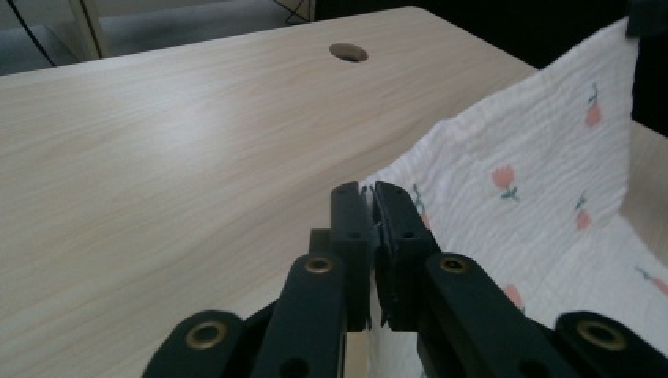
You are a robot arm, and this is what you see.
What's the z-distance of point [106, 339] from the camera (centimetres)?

About 16.9 cm.

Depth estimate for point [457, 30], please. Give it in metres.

About 0.549 m.

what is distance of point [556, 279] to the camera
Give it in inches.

About 9.6 in.

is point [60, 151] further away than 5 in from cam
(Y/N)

Y.

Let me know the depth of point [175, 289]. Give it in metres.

About 0.193 m.

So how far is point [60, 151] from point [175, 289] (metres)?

About 0.143 m.

